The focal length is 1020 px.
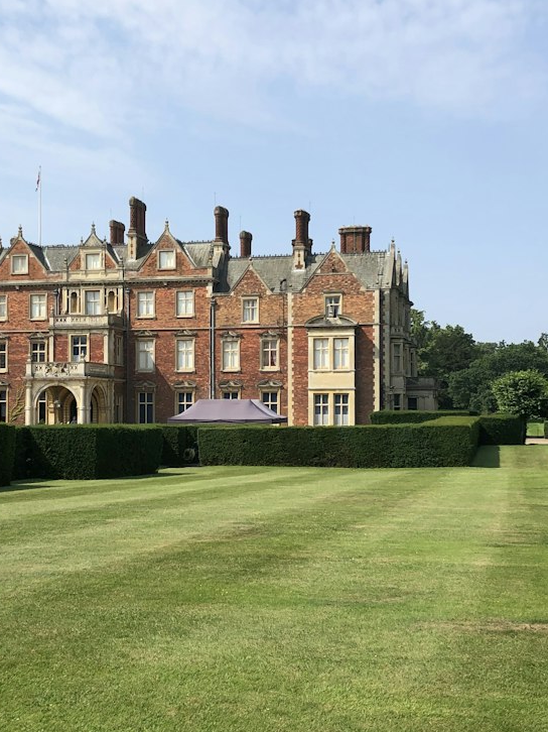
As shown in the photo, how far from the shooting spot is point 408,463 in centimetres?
3961

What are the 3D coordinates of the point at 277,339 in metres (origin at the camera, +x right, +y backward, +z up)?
(0.17, -60.44, 1.56)

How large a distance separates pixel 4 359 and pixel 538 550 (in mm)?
52527

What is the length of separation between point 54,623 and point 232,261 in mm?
55355

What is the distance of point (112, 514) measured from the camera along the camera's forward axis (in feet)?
60.8

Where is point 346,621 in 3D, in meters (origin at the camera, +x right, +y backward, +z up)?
(0.66, -9.43, -2.37)

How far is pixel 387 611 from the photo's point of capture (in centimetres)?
993

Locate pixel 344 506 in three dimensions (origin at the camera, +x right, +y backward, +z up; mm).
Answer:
(1433, -21070, -2910)

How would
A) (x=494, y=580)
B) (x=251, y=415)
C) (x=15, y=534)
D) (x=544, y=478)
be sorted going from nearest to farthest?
1. (x=494, y=580)
2. (x=15, y=534)
3. (x=544, y=478)
4. (x=251, y=415)

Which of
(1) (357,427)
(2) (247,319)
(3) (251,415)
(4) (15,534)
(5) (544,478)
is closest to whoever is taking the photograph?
(4) (15,534)

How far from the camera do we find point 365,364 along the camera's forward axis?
58.6 metres

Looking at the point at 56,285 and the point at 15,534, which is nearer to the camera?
the point at 15,534

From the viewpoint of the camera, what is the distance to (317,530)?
16.4 m

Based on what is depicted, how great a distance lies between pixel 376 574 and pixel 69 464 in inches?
873

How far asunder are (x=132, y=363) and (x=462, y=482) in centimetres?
3481

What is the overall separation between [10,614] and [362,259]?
172 feet

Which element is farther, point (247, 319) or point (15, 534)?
point (247, 319)

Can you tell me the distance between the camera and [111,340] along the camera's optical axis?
60237mm

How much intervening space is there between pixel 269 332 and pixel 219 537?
45448 millimetres

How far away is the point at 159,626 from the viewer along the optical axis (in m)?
8.98

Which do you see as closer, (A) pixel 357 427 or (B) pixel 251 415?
(A) pixel 357 427

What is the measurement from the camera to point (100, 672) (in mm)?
7462

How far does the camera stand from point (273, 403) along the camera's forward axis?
6021 cm
